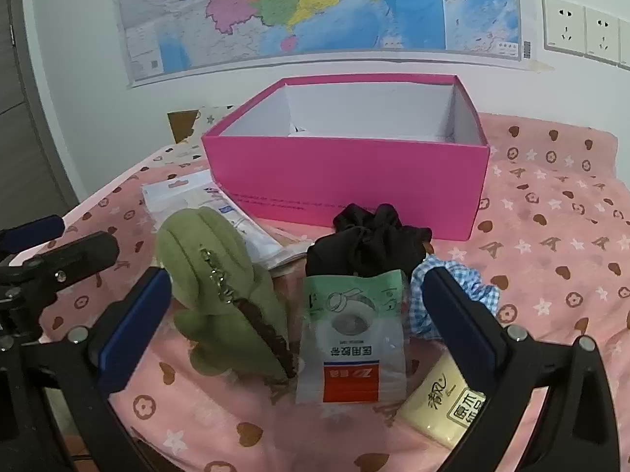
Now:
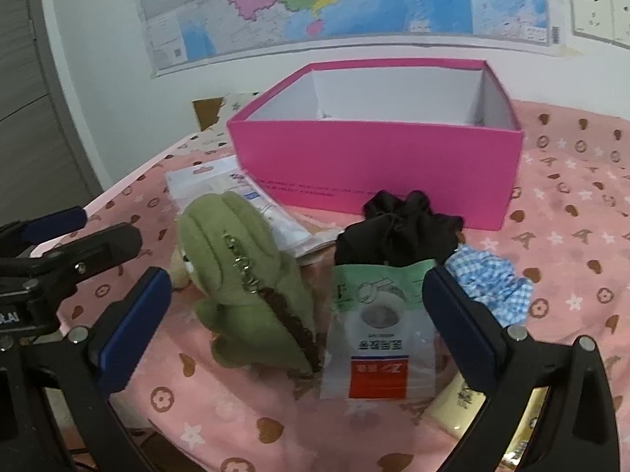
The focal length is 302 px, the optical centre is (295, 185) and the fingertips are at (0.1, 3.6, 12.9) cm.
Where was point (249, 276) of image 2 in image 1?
[224, 287]
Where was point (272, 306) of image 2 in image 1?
[247, 316]
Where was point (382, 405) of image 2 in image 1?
[355, 408]
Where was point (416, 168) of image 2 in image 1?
[386, 182]
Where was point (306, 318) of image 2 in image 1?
[280, 327]
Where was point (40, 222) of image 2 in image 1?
[18, 231]
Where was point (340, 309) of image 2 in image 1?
[311, 318]
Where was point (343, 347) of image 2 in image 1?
[316, 354]
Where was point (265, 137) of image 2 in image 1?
[239, 152]
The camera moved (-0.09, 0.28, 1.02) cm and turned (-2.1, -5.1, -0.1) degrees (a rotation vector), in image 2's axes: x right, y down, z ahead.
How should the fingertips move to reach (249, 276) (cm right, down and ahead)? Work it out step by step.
Same point in image 1: (224, 287)
Lens distortion: small
With the camera's turn undone = (224, 287) rotated by (2.1, 5.1, 0.1) degrees = (252, 273)
Shift in x = 252 − 249 = 3 px, too small to triangulate
Estimated depth ≈ 15.1 cm
Right of the camera ≈ -2.4 cm
Down from the camera ≈ 4.8 cm
From the fingertips = (right, down, depth) − fingertips = (-2.4, 4.8, 15.1) − (0.1, 3.6, 12.9) = (-2.5, 1.2, 2.2) cm
Would closing now pinch that exact spot? no
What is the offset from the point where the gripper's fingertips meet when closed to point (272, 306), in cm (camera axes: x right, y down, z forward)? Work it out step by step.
Same point in image 1: (247, 316)
Lens distortion: small
With the camera's turn undone = (247, 316) rotated by (2.1, 5.1, 0.1) degrees = (275, 302)
Shift in y = 302 − 306 = -4 px, too small to triangulate
Estimated depth ≈ 15.8 cm
Right of the camera ≈ -1.3 cm
Down from the camera ≈ 6.8 cm
From the fingertips = (right, down, depth) − fingertips = (-1.3, 6.8, 15.8) − (0.1, 3.6, 12.9) = (-1.4, 3.2, 2.9) cm
Would closing now pinch that exact spot? no
